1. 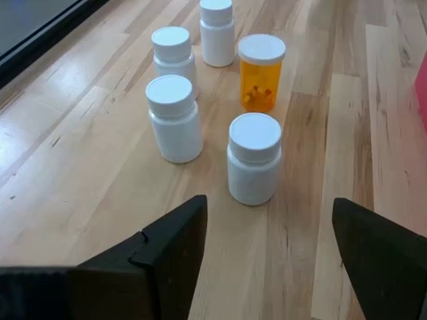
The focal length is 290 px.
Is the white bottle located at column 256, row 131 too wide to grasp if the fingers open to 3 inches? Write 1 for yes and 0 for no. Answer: 0
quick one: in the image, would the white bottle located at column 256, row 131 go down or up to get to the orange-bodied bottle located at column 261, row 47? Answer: up
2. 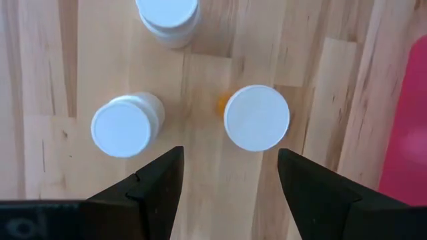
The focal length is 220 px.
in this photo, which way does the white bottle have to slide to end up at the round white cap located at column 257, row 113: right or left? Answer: right
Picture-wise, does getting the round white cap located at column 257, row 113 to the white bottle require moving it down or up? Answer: up
